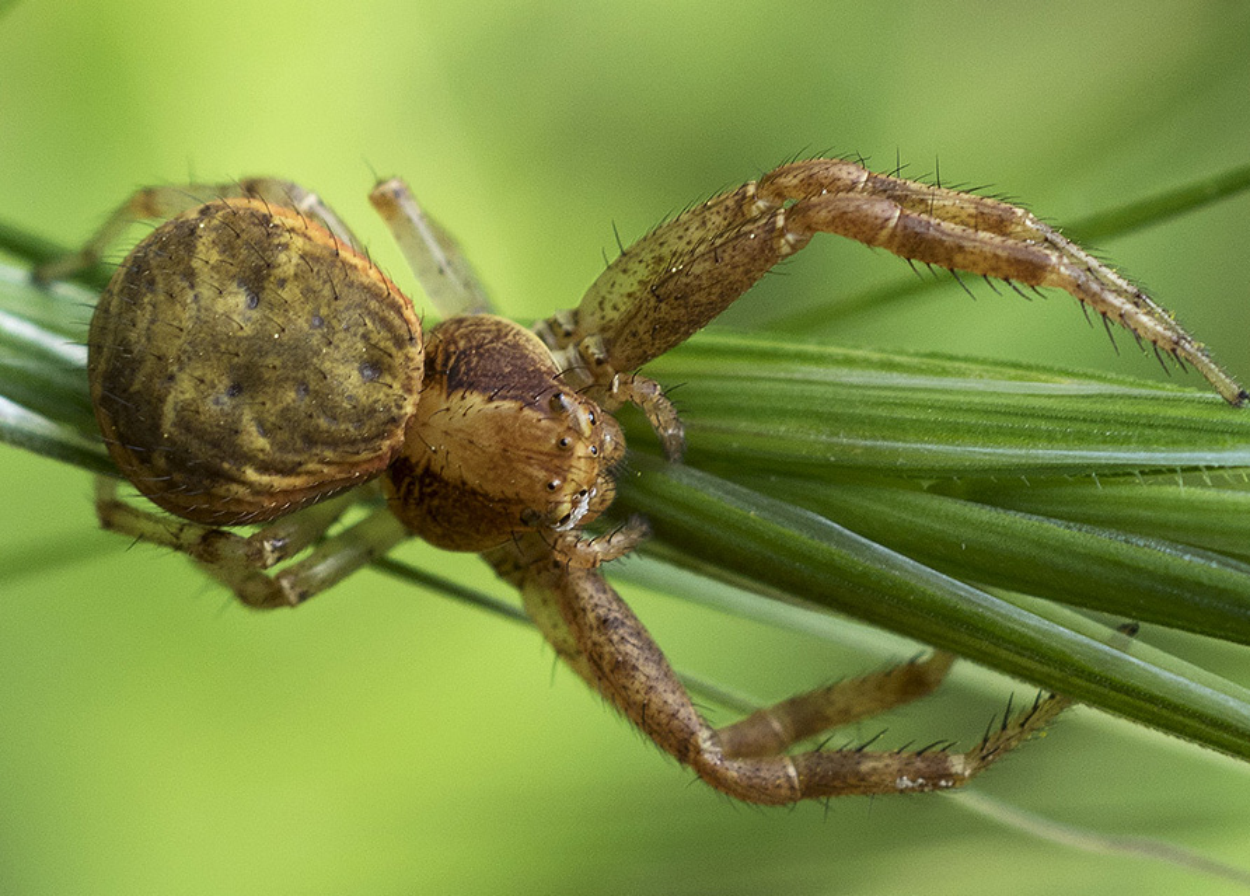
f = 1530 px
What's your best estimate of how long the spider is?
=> 0.6 in
